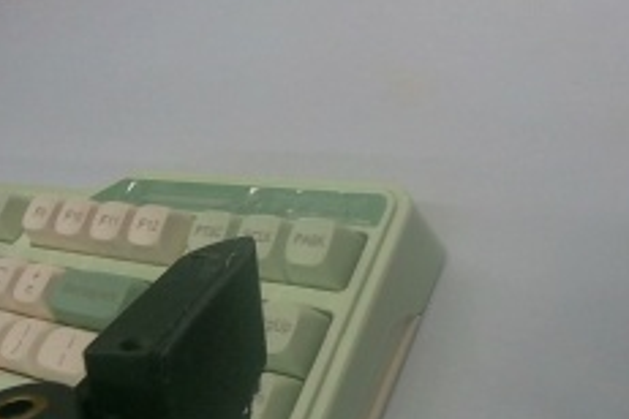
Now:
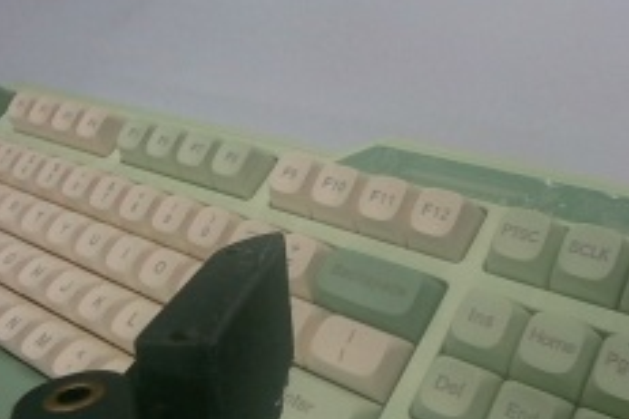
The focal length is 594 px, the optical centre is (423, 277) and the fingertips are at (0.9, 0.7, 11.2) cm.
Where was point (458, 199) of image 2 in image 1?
[165, 212]
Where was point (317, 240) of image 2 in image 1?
[54, 266]
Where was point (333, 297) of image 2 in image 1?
[63, 312]
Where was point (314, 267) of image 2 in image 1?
[48, 290]
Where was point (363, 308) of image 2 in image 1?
[85, 317]
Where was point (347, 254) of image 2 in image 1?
[77, 273]
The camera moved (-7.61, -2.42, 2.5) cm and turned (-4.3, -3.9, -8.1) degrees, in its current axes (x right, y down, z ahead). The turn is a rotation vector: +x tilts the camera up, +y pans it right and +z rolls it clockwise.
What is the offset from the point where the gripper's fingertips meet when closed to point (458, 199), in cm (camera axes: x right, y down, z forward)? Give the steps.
In image 1: (165, 212)
Lens distortion: small
Corrected for the turn = (165, 212) rotated by (4.3, 3.9, 8.1) degrees = (223, 136)
Disparity in x = 223 - 458 = -235 px
Pixels from centre = 223 - 423 = -200 px
Depth = (focal length · move right - pixels from centre · move ahead) / disparity = (594 · (-7.61) - (-200) · 2.5) / (-235) = (-4520.34 - (-500)) / (-235) = -4020.34 / (-235) = 17.1 cm
Right of the camera = (x - centre x) · depth / focal length = (458 - 423) · 17.1 / 594 = 1.0 cm
Down from the camera = (y - centre y) · depth / focal length = (199 - 277) · 17.1 / 594 = -2.2 cm
From the fingertips = (right, down, depth) - fingertips = (1.0, -2.2, 17.1) - (0.9, 0.7, 11.2) = (0.1, -2.9, 5.9) cm
Between the fingers? no
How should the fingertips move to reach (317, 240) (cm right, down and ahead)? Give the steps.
In image 1: (54, 266)
Lens distortion: small
Corrected for the turn = (54, 266) rotated by (4.3, 3.9, 8.1) degrees = (113, 175)
Disparity in x = 113 - 317 = -204 px
Pixels from centre = 113 - 423 = -310 px
Depth = (focal length · move right - pixels from centre · move ahead) / disparity = (594 · (-7.61) - (-310) · 2.5) / (-204) = (-4520.34 - (-775)) / (-204) = -3745.34 / (-204) = 18.4 cm
Right of the camera = (x - centre x) · depth / focal length = (317 - 423) · 18.4 / 594 = -3.3 cm
Down from the camera = (y - centre y) · depth / focal length = (240 - 277) · 18.4 / 594 = -1.1 cm
From the fingertips = (right, down, depth) - fingertips = (-3.3, -1.1, 18.4) - (0.9, 0.7, 11.2) = (-4.2, -1.8, 7.2) cm
Between the fingers? no
